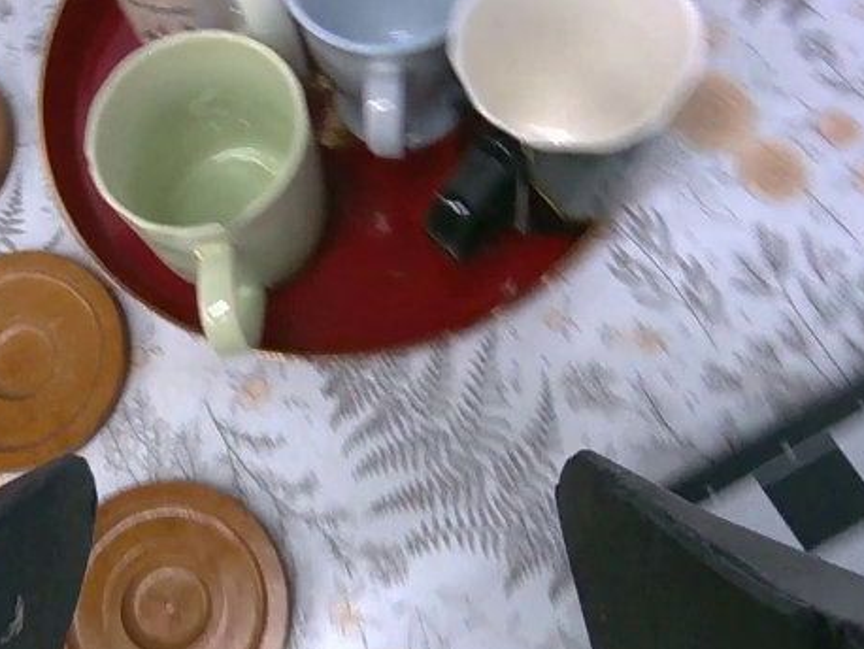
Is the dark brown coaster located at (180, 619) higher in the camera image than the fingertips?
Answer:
Nope.
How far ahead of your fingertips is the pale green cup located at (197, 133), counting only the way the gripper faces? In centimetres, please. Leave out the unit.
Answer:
24.2
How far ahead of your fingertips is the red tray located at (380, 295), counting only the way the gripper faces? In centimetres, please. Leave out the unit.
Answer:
18.9
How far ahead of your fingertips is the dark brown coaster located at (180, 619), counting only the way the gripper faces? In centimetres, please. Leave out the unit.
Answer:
6.2
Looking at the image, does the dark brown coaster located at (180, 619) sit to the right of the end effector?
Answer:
Nope.
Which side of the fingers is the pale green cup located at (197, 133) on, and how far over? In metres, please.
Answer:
left 0.061
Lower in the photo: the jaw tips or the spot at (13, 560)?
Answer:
The spot at (13, 560).
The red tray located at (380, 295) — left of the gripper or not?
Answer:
Nope.
